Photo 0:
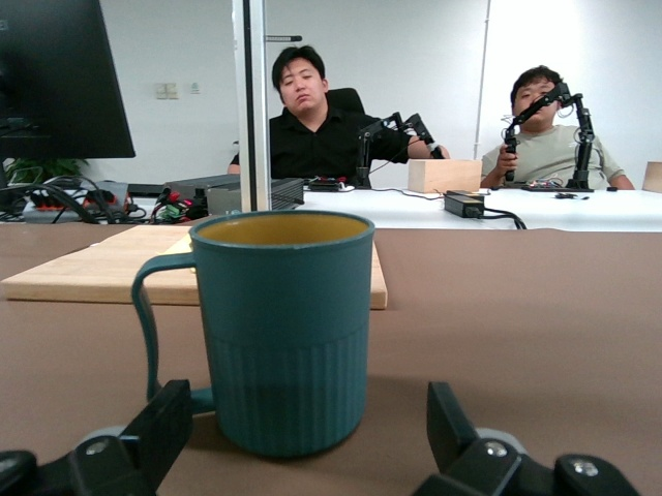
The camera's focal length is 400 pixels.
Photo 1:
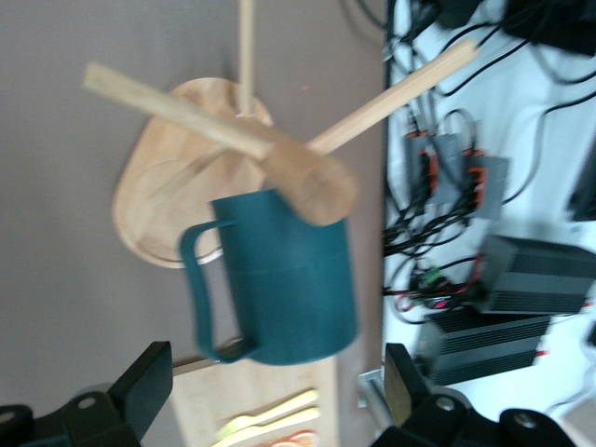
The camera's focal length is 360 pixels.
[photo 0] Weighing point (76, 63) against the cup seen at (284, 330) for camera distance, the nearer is the cup seen at (284, 330).
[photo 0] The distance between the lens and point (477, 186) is 1222 mm.
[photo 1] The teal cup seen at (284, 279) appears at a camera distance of 187 mm.
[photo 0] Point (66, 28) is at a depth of 806 mm.
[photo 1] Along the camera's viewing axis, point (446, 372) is 605 mm out.
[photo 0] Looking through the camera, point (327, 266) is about 153 mm away.
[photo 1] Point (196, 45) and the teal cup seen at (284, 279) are 279 mm apart.
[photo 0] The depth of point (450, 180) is 1186 mm.
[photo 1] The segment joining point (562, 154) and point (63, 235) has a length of 709 mm.
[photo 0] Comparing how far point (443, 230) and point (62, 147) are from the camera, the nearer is point (443, 230).
